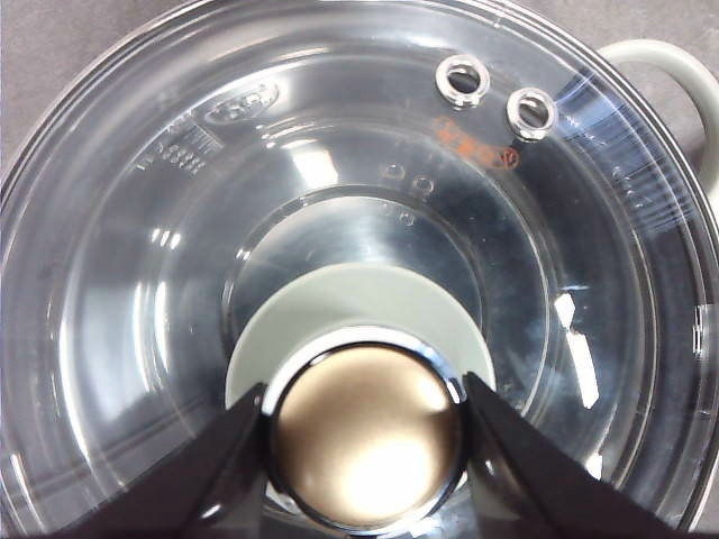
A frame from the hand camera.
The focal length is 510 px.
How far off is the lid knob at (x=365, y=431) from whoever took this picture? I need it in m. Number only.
0.106
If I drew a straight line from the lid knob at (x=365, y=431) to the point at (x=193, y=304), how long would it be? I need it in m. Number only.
0.161
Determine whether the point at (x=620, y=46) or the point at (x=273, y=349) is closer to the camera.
point at (x=273, y=349)
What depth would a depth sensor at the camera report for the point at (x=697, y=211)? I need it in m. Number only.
0.170
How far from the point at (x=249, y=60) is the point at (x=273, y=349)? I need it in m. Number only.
0.097
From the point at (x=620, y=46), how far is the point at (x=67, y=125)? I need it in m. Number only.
0.182
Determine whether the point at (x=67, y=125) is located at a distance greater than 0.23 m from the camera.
no
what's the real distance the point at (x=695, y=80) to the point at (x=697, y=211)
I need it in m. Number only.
0.050
